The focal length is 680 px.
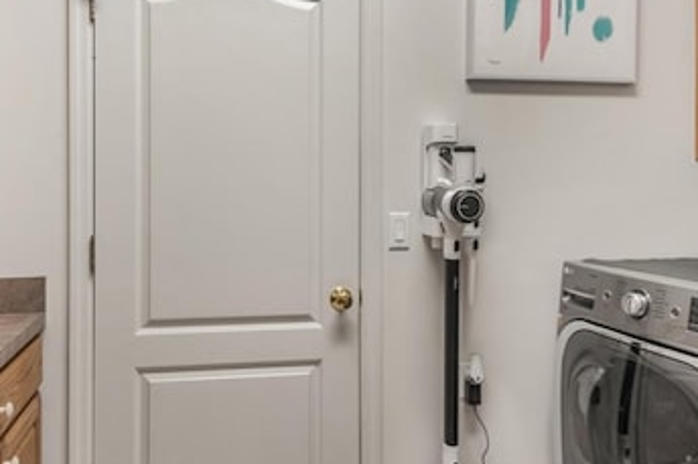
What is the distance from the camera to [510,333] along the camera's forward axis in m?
2.26

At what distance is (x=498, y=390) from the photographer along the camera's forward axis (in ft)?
7.41

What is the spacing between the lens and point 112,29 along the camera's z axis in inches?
75.2

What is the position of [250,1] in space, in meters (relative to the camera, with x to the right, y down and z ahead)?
(-0.30, -0.70, 2.00)

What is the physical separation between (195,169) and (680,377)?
139cm

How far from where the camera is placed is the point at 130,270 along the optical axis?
1954 millimetres

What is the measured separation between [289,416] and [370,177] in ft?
2.55

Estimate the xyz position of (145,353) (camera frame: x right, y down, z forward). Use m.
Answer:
(-0.60, 0.36, 1.97)

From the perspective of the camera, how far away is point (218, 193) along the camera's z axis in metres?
2.00

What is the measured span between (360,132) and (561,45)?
716mm

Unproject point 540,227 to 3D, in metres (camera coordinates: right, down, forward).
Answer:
(0.62, -0.02, 2.27)

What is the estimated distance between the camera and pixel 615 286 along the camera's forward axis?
6.46 ft

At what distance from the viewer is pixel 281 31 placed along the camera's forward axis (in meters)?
2.03

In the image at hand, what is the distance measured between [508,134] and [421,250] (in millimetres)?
473

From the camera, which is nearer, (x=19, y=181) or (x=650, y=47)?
(x=19, y=181)

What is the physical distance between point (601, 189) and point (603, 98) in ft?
0.99

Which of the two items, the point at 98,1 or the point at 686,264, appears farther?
the point at 686,264

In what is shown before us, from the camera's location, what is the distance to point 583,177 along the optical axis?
2.30m

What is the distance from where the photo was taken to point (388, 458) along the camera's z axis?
2.16 meters

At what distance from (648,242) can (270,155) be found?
1.31 meters
